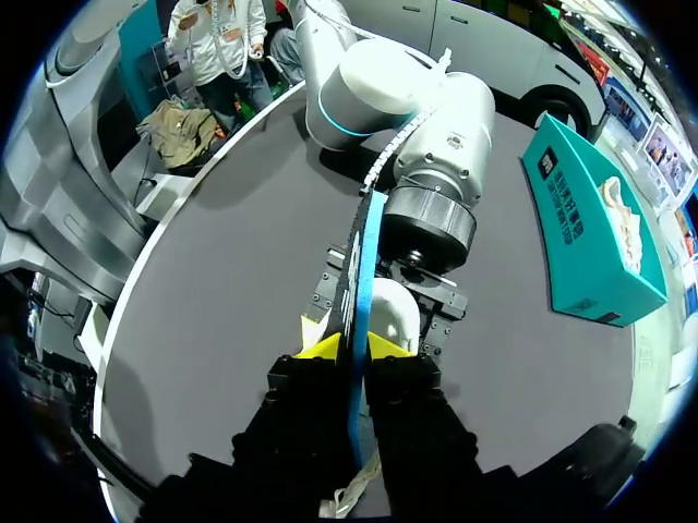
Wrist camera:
The distance between the camera and the point at (410, 445) comes out to 47mm.
Comparing the point at (489, 95) with the point at (199, 166), the object at greater depth is the point at (199, 166).
Comparing the point at (387, 211) with the point at (172, 344), the nearer to the camera is the point at (387, 211).
